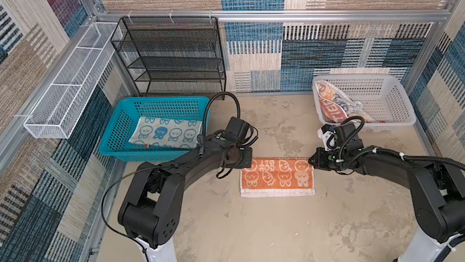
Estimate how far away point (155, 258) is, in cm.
54.9
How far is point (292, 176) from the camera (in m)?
0.973
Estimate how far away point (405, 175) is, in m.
0.565
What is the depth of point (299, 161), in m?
0.968
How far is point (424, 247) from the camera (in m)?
0.563
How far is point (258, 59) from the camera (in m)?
1.139
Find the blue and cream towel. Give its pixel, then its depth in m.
(155, 131), 1.088 m
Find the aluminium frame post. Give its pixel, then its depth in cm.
(412, 83), 120.3 cm
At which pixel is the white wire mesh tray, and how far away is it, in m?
(83, 68), 0.830 m
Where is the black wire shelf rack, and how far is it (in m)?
(163, 56), 1.115 m
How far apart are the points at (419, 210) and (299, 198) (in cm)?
44.9
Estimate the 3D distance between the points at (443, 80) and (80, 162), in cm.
126.6
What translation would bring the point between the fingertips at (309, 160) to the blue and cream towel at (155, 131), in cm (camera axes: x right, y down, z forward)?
-57.8, -9.7, 12.2
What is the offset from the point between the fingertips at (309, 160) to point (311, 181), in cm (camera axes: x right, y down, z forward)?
0.7, 7.1, -0.9
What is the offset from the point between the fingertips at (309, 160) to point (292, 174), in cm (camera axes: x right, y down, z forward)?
-5.5, 5.0, 0.7
